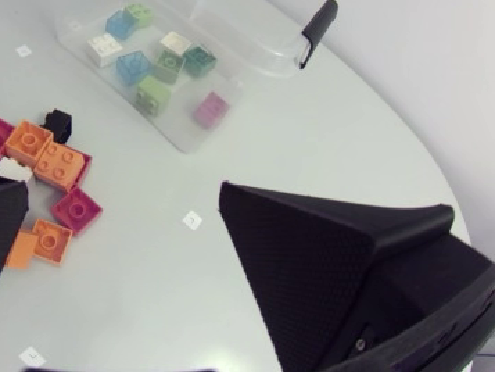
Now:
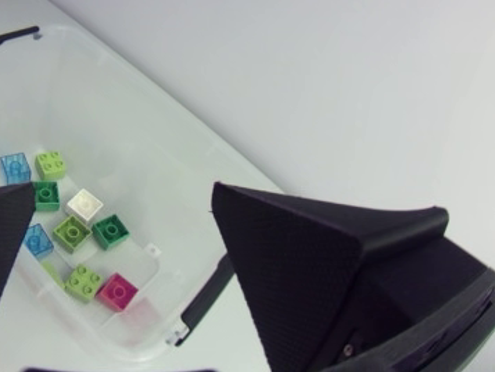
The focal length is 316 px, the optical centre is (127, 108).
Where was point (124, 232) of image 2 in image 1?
[212, 59]
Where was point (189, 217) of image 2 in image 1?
[270, 33]
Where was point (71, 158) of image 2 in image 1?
[157, 7]
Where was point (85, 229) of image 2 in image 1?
[179, 60]
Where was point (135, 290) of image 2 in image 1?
[227, 107]
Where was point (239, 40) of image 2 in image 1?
out of view
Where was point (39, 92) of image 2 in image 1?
out of view
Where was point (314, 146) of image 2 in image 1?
[357, 11]
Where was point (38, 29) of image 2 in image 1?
out of view
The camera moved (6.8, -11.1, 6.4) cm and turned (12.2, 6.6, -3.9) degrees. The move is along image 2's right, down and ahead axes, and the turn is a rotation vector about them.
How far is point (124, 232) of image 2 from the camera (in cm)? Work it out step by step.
In image 1: (212, 59)
Lens distortion: too large to triangulate
Depth ≈ 34.4 cm
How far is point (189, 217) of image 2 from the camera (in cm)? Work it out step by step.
In image 1: (270, 33)
Lens distortion: too large to triangulate
Depth ≈ 29.6 cm
